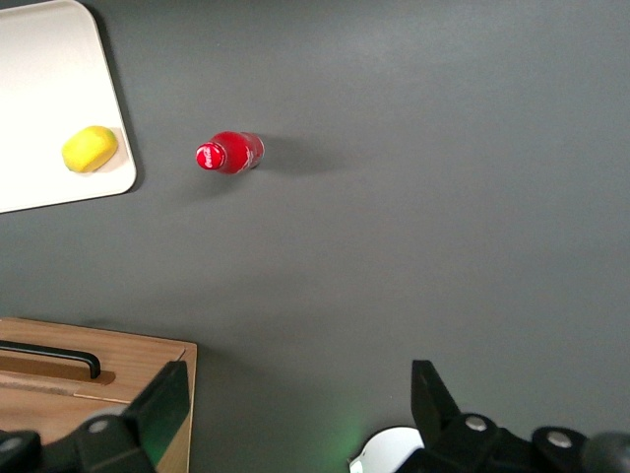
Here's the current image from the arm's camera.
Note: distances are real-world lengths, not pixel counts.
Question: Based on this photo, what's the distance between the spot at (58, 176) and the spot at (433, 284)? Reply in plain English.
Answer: The straight-line distance between the spot at (58, 176) and the spot at (433, 284) is 23.6 inches.

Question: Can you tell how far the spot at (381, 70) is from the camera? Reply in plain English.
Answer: The distance between the lens and the spot at (381, 70) is 20.8 inches.

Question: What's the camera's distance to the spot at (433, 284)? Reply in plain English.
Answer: Along the camera's viewing axis, the spot at (433, 284) is 23.9 inches out.

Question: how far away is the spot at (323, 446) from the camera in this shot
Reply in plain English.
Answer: The camera is separated from the spot at (323, 446) by 26.9 inches.

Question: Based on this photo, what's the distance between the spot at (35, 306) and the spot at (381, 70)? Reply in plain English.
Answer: Taking depth into account, the spot at (35, 306) and the spot at (381, 70) are 25.9 inches apart.

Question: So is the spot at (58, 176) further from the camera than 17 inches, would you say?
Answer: yes

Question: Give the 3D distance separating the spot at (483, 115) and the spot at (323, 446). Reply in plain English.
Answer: The real-world distance between the spot at (483, 115) and the spot at (323, 446) is approximately 24.3 inches.

